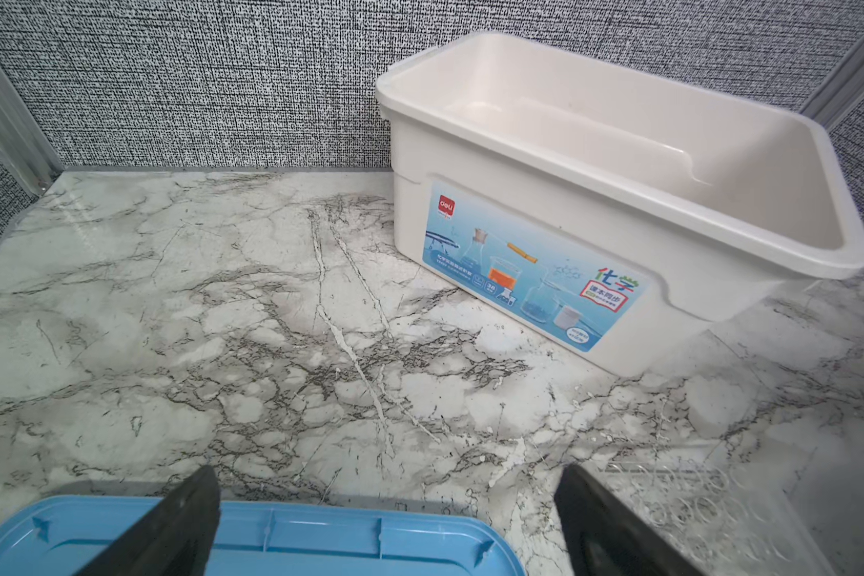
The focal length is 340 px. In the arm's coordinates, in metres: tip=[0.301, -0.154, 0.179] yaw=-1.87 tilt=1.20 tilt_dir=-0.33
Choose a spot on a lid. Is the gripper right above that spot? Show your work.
Lid: at (253, 549)
Going straight down, the gripper lands at: (363, 564)
Gap right in the image ~ -0.071 m
Gap up in the image ~ 0.007 m
Image right, in the arm's axes = (cos(yaw), sin(yaw)) = (cos(-1.87), sin(-1.87)) = (-0.295, -0.956)
Image up, in the arm's axes = (-sin(yaw), cos(yaw)) = (0.956, -0.295)
Move = gap right * image right + gap up * image up = -0.071 * (-0.295, -0.956) + 0.007 * (0.956, -0.295) = (0.028, 0.066) m
Target = tip + move = (0.301, -0.154) + (0.028, 0.066) = (0.329, -0.088) m
Length of the move = sqrt(0.028**2 + 0.066**2) = 0.072 m
Lined up (within 0.02 m)? 0.072 >= 0.02, so no
